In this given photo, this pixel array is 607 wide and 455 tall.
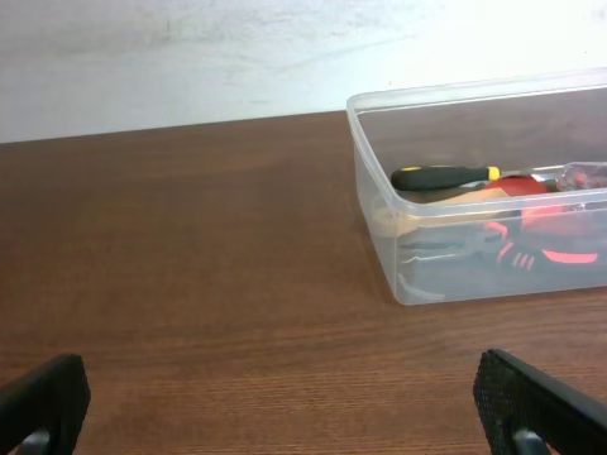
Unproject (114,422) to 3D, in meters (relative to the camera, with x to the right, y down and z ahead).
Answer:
(-0.119, 0.123, 0.250)

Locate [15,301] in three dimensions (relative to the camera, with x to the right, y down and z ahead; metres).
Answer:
(-0.248, 0.064, 0.339)

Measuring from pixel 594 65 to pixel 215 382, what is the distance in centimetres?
64.6

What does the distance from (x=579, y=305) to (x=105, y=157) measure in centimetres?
54.8

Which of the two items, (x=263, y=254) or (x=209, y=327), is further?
(x=263, y=254)

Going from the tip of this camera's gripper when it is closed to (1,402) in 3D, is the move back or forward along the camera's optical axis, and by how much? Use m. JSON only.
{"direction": "back", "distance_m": 0.028}

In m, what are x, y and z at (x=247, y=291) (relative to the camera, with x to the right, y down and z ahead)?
(-0.046, 0.052, 0.333)

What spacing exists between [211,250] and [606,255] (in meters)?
0.306

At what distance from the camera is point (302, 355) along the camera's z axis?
282mm

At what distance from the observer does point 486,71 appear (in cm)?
57.7

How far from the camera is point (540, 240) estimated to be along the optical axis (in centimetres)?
27.0

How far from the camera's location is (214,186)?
1.524 feet

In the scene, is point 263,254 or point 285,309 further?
point 263,254

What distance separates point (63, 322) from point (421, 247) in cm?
28.0

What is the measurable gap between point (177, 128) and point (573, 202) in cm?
51.5

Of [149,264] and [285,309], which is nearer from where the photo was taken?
[285,309]

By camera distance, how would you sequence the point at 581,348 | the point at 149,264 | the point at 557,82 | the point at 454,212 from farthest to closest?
the point at 557,82, the point at 149,264, the point at 581,348, the point at 454,212

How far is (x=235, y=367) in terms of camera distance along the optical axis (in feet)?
0.910

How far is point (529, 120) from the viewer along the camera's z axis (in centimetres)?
40.8

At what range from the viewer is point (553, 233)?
0.266 m

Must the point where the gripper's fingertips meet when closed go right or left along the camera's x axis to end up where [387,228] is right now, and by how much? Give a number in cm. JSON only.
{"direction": "right", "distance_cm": 6.2}

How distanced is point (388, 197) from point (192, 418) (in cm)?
18.4

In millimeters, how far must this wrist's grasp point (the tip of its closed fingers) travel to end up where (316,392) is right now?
180

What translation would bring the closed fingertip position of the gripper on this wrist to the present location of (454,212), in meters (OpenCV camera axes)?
(0.094, -0.043, 0.151)

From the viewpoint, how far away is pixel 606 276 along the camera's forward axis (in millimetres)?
307

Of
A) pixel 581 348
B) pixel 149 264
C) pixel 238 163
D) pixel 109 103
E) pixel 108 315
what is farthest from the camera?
pixel 109 103

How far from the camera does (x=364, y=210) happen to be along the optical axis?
1.278 feet
